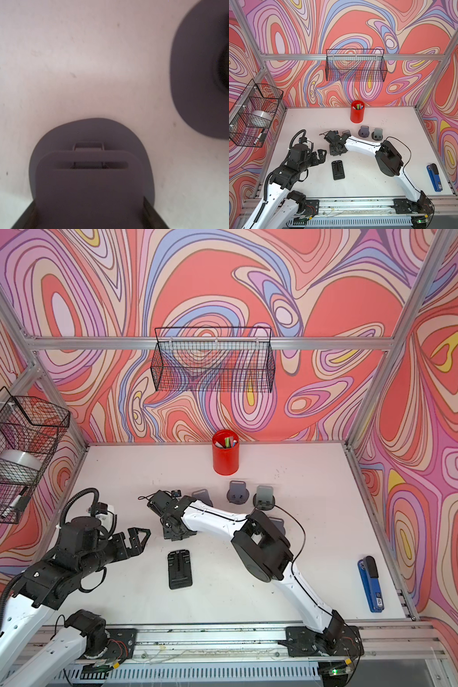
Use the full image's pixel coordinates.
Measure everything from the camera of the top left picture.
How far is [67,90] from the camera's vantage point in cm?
10.0

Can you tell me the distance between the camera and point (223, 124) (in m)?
0.103

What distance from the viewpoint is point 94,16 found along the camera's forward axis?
98 millimetres

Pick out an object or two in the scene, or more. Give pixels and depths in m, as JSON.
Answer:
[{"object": "grey phone stand", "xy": [88, 189], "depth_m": 0.072}]

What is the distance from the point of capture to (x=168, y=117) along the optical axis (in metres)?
0.104

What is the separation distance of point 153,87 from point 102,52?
3.9cm

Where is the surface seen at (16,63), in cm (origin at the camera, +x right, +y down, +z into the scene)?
(-7.0, -3.4, 9.8)

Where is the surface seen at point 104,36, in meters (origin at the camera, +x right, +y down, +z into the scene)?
(-0.007, -0.047, 0.099)

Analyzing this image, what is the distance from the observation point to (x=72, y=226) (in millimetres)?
70

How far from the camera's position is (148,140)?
104 mm

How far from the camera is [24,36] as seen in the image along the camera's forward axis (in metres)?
0.097

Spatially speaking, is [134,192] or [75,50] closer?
[134,192]

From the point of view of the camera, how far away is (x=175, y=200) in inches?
4.25

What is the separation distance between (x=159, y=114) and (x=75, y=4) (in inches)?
3.42

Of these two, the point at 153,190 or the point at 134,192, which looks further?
the point at 153,190

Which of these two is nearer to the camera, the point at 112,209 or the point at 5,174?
the point at 112,209

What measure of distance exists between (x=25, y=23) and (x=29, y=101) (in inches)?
1.97

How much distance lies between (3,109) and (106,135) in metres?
0.078
